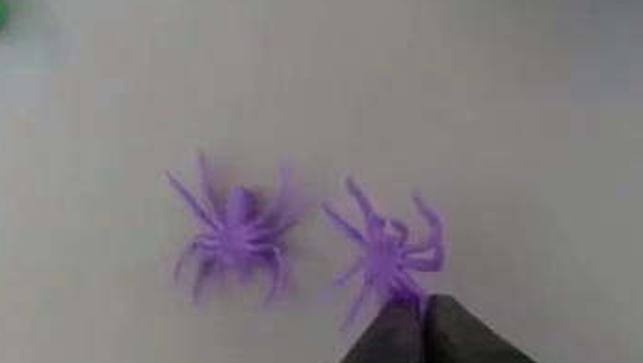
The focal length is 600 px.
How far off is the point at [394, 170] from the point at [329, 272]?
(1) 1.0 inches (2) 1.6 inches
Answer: 1
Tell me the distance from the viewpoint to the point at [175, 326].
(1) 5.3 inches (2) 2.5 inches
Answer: 1
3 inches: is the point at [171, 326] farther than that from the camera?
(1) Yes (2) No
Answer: 1
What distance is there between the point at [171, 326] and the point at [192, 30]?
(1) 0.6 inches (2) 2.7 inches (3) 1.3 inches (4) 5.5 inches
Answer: 2
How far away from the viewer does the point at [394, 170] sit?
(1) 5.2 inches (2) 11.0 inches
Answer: 1
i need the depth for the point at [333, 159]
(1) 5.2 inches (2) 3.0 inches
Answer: 1
